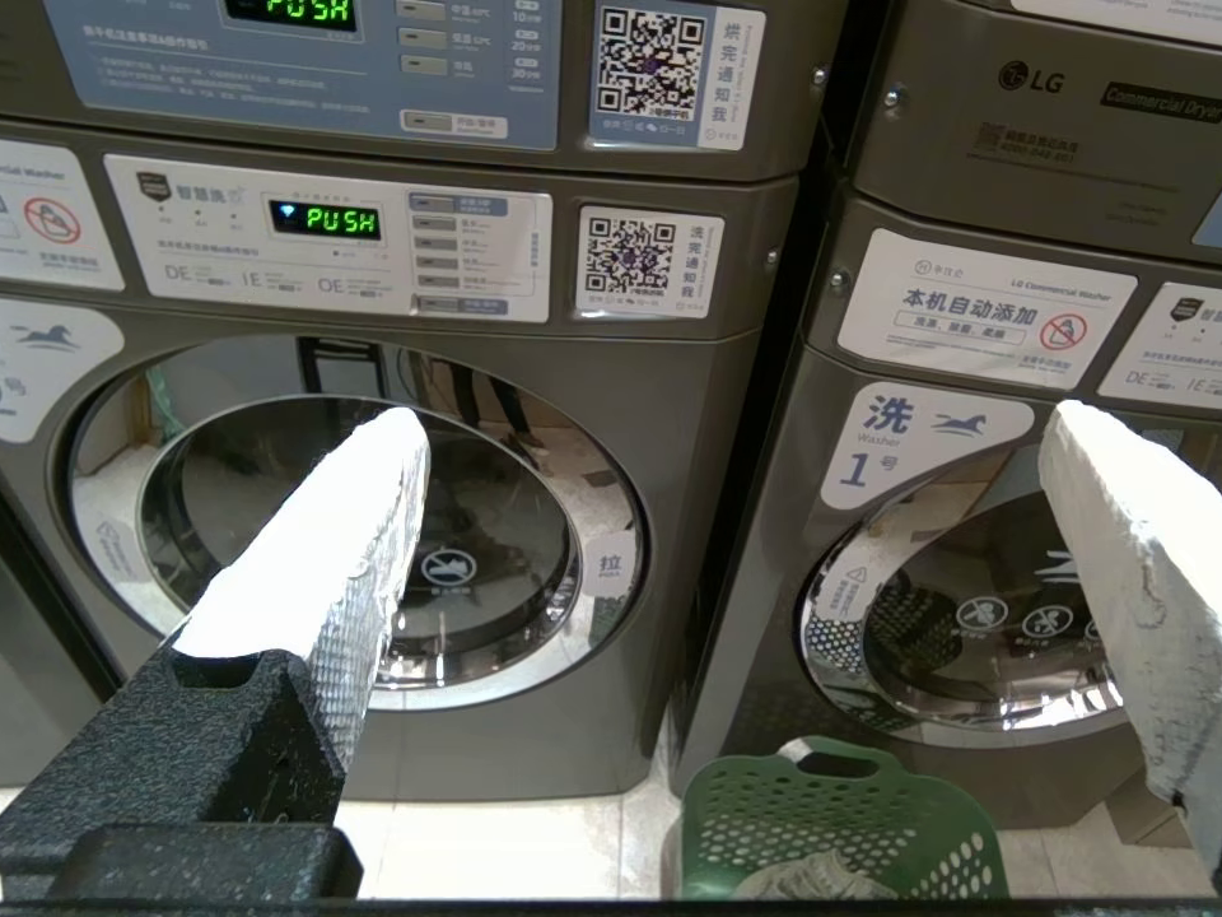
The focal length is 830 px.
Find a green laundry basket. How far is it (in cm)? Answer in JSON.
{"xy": [838, 817], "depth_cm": 110.2}
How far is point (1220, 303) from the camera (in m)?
0.604
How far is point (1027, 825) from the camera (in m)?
1.331
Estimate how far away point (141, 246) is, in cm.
56.9
